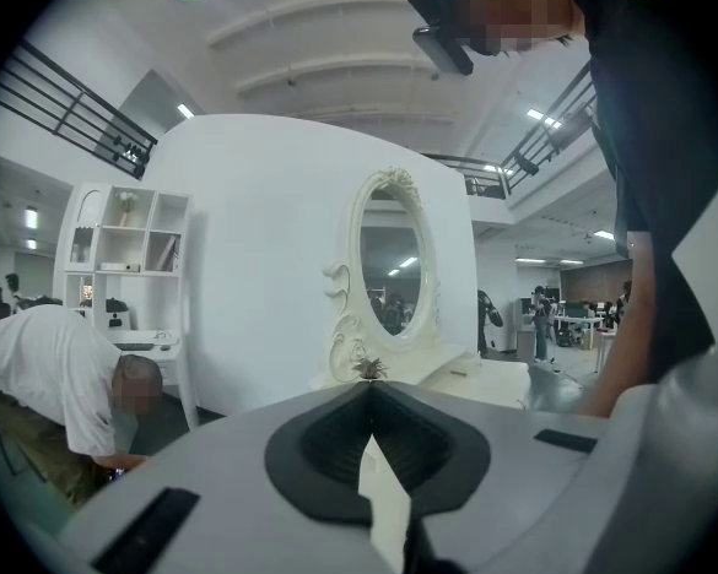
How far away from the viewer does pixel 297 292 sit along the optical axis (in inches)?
51.16

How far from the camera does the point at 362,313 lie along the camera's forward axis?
511 millimetres

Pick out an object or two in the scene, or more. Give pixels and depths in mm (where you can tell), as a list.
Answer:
- small plant [368, 368]: 433 mm
- oval mirror [392, 266]

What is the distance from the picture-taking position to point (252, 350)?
1264 mm

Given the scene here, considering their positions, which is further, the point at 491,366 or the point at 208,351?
the point at 208,351

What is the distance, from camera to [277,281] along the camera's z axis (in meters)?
1.303

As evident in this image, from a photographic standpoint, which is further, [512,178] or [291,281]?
[512,178]

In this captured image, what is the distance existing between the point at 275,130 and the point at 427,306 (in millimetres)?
1999

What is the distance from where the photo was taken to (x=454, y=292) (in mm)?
1061

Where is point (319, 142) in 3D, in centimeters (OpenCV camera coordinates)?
(-33.4, -121.8, 133.1)

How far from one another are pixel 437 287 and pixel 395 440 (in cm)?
86.8

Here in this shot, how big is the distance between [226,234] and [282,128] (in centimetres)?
112.5

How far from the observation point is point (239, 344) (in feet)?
4.141

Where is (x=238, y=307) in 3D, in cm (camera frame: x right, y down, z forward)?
(-92.5, 15.0, 128.2)

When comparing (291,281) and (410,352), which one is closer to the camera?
(410,352)

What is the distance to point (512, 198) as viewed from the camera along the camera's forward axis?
8.571ft

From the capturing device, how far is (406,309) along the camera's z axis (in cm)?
81.3

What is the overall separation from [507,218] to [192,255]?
446.5 cm
